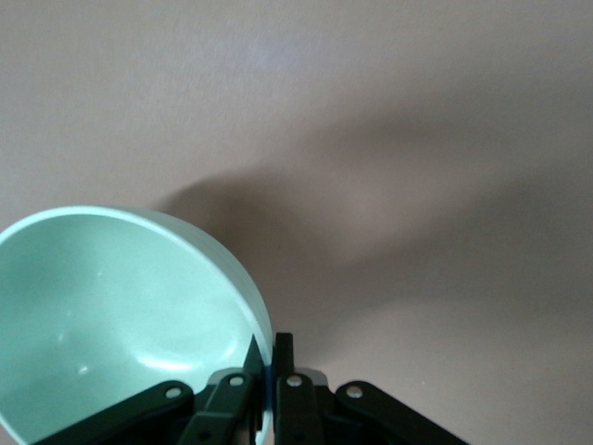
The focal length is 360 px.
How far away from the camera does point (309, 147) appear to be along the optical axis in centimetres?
18.7

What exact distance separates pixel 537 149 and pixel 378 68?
8.8 cm

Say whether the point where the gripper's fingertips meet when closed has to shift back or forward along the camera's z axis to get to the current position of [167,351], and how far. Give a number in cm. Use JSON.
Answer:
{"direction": "forward", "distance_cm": 2.3}

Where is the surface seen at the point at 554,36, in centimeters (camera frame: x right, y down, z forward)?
(11.3, -8.3, 15.8)

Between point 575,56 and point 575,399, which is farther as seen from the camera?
point 575,399

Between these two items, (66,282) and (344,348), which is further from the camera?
(344,348)

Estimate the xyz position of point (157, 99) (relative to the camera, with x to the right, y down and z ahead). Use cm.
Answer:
(-7.4, -6.6, 18.8)

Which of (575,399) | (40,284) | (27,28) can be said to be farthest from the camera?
(575,399)

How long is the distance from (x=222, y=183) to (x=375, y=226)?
88mm

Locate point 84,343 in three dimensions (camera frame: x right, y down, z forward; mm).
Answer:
(-107, 60, 177)

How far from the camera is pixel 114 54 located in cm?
18.3

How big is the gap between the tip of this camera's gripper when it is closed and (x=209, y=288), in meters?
0.044

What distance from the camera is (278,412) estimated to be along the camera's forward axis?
0.313 ft

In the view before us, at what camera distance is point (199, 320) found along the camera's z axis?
0.182 m

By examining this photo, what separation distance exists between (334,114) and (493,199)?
0.093 metres

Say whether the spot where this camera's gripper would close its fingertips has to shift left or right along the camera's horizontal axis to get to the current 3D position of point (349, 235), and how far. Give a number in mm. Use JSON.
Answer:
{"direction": "right", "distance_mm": 39}

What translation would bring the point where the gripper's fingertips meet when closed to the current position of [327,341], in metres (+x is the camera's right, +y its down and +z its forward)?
(0.029, 0.014, 0.062)

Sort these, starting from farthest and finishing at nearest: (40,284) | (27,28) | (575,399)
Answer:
(575,399)
(27,28)
(40,284)

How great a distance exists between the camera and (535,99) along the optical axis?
0.547 ft

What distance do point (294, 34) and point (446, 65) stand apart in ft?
0.240

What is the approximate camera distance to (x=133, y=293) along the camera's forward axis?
17.8 centimetres

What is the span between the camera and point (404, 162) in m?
0.184

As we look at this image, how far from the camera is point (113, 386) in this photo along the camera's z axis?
180mm

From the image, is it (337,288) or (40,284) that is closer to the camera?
(40,284)

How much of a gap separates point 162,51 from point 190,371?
0.165 meters

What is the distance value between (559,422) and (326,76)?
25.4 cm

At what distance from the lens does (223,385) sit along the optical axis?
0.115 meters
